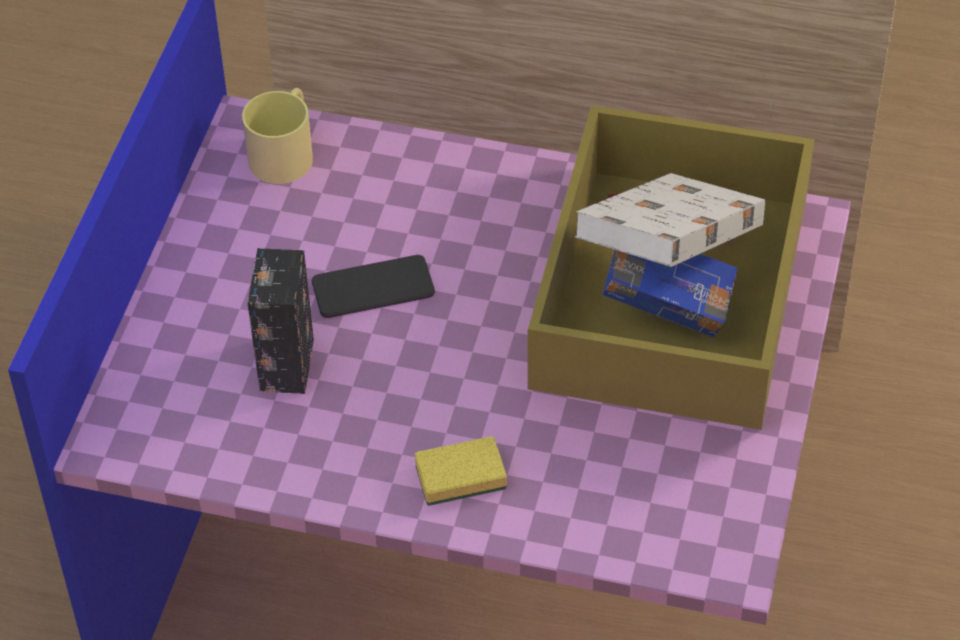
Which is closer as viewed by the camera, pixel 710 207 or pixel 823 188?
pixel 710 207

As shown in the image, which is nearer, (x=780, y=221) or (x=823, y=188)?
(x=780, y=221)

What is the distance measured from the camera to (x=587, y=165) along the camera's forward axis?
3.091 meters

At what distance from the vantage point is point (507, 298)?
10.044ft

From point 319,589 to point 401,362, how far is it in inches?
24.87

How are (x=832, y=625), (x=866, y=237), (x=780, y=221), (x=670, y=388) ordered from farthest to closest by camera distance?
(x=866, y=237) > (x=832, y=625) > (x=780, y=221) > (x=670, y=388)

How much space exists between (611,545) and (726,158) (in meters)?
0.606

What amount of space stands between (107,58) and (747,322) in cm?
167.0

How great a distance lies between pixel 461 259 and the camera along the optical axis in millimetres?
3107

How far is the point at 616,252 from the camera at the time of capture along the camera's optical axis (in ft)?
9.752

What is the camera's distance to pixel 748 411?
9.495 feet

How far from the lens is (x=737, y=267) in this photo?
308.6 centimetres

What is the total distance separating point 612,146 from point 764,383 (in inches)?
18.51

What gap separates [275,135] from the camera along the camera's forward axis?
10.662 ft

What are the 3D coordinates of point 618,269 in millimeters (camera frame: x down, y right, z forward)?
(-64, 175, 2937)

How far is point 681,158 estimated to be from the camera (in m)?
3.141

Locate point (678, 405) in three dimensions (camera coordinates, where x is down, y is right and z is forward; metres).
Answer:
(0.107, 0.249, 2.917)
